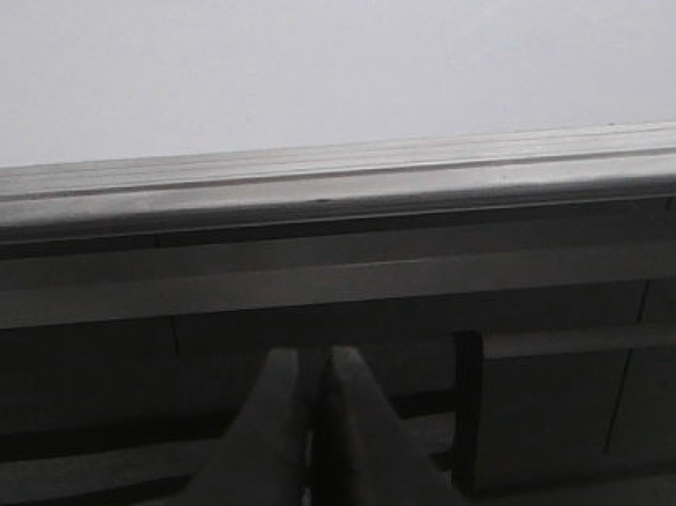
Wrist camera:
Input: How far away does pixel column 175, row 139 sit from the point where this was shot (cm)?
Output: 24.1
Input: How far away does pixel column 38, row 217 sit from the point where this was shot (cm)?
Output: 22.9
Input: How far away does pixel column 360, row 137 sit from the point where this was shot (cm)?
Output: 24.3
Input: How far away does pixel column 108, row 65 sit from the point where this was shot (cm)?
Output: 24.2
